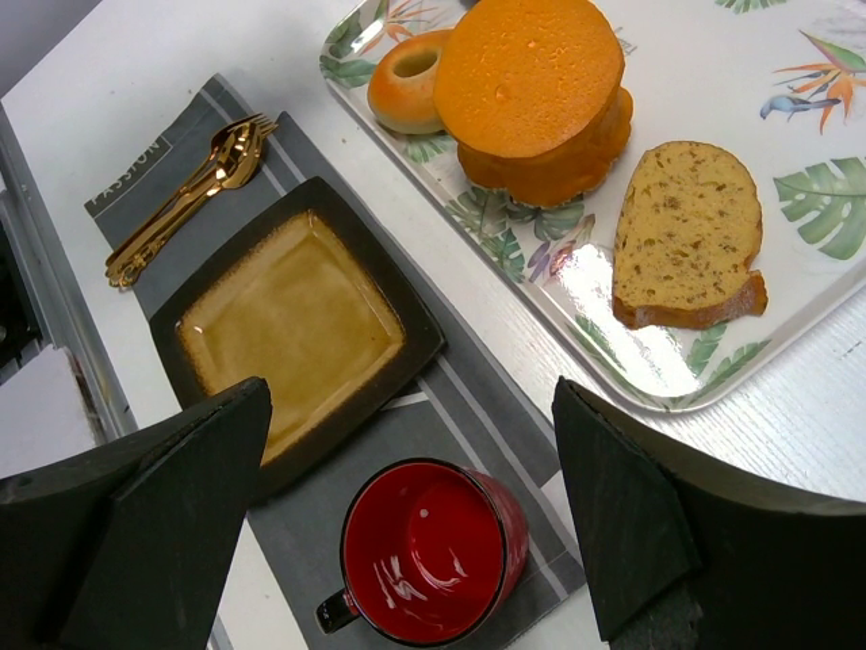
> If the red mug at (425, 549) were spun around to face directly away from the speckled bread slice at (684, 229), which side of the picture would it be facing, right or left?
left
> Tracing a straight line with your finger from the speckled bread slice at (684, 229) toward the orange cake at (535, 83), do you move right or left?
left
